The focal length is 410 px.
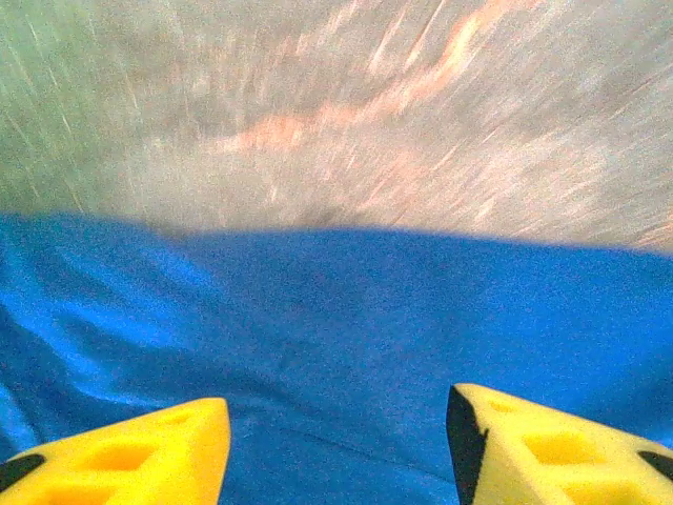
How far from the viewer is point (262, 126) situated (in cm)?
15.7

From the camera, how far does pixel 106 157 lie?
156 millimetres

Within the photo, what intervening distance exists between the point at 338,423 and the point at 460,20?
15.8 centimetres

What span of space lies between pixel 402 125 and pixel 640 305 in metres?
0.113

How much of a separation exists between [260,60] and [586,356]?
0.165 m

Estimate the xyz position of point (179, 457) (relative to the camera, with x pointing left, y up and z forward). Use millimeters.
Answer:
(24, -32, 65)

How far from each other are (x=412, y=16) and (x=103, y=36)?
0.117m

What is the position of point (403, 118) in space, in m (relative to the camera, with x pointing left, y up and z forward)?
(-0.028, 0.052, 0.158)

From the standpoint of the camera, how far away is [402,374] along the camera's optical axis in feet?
0.485

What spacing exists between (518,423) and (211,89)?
14.7cm

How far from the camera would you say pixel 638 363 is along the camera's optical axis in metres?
0.155

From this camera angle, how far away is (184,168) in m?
0.157

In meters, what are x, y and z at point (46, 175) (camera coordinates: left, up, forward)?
(0.108, 0.030, 0.155)

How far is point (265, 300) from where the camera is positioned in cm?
14.7

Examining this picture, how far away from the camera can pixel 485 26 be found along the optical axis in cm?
15.7

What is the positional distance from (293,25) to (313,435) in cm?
15.3

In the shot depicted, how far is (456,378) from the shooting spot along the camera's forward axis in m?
0.149

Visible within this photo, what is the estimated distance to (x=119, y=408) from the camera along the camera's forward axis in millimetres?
141
